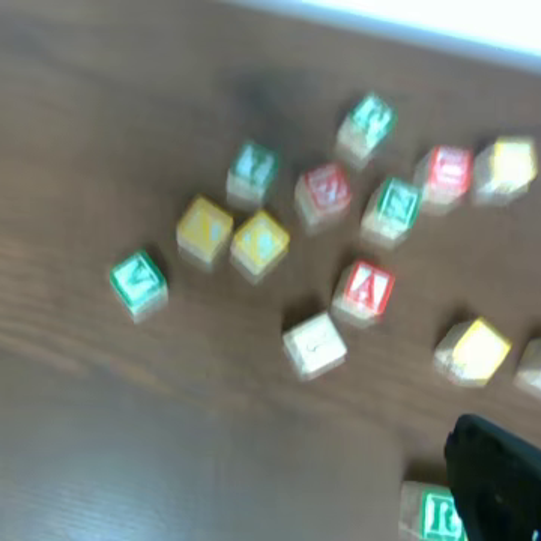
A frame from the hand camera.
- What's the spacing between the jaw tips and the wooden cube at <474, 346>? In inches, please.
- 11.8 inches
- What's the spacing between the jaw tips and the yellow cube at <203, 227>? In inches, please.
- 10.0 inches
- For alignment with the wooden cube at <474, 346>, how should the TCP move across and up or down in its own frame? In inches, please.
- right by 7.1 inches; down by 4.7 inches
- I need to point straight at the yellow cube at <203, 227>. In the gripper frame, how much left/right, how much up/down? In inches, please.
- left by 0.2 inches; down by 2.0 inches
